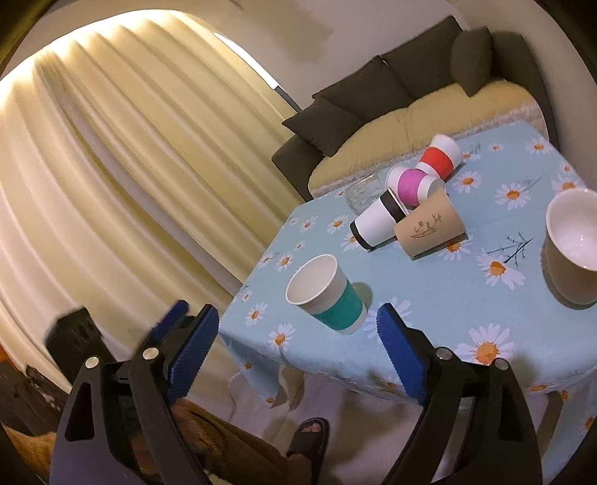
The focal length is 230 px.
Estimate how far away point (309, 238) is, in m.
0.561
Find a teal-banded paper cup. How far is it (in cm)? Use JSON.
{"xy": [318, 288], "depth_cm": 25.2}
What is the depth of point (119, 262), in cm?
74.7
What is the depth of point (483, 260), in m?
0.200
